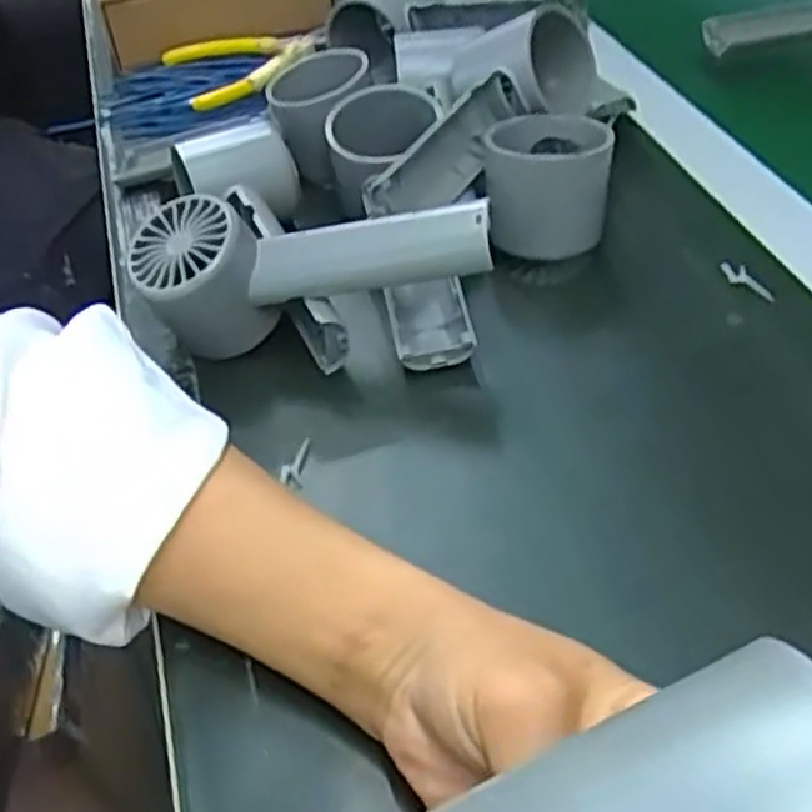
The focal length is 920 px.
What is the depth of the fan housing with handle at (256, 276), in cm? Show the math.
Edge pixels: (126, 267), (492, 267)
Physical size ~ 15.8 cm
Size in pixels = 492 - 126 = 366 px
Depth = focal length * physical size / size in pixels = 920 * 15.8 / 366 = 39.7 cm
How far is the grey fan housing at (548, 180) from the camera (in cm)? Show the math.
Edge pixels: (548, 113), (548, 263)
Physical size ~ 7.1 cm
Size in pixels = 263 - 113 = 150 px
Depth = focal length * physical size / size in pixels = 920 * 7.1 / 150 = 43.5 cm
